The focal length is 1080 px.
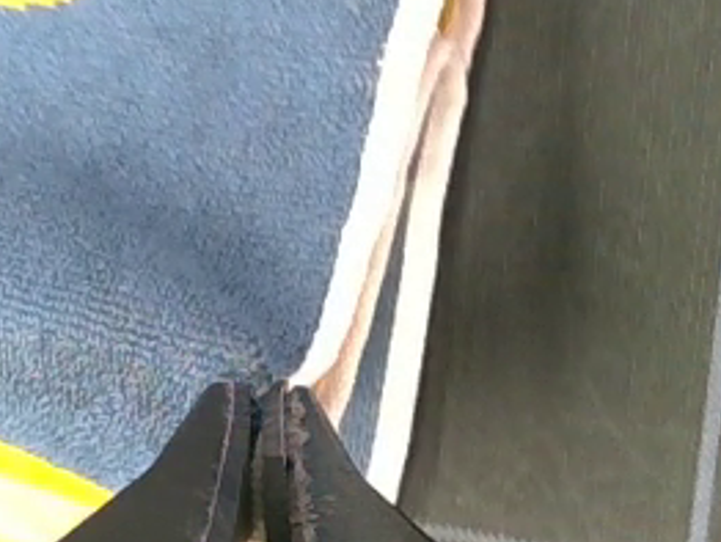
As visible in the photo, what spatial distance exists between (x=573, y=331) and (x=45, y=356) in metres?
0.093

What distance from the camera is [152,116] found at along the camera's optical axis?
18.1 cm

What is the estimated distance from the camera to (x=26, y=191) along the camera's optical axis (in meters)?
0.177

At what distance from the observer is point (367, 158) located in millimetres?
168

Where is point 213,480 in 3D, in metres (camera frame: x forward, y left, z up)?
(0.106, 0.015, -0.021)

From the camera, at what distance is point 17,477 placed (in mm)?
228

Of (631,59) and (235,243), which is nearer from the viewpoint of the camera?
(235,243)

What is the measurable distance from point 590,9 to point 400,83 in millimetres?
43

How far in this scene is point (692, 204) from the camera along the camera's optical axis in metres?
0.189

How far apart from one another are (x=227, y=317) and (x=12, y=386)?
0.037 meters

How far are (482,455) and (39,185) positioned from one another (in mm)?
95

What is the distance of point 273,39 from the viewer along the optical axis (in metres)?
0.176

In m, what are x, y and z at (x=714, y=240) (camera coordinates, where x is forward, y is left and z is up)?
(0.188, -0.060, 0.005)

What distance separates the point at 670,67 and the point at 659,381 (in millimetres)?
54

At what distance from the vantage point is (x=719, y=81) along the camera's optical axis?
7.29 inches

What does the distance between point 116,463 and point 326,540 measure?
0.079 m

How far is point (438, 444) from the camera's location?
0.207m

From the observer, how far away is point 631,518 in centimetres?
19.7

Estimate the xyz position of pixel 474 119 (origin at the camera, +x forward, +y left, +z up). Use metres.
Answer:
(0.198, -0.020, 0.027)
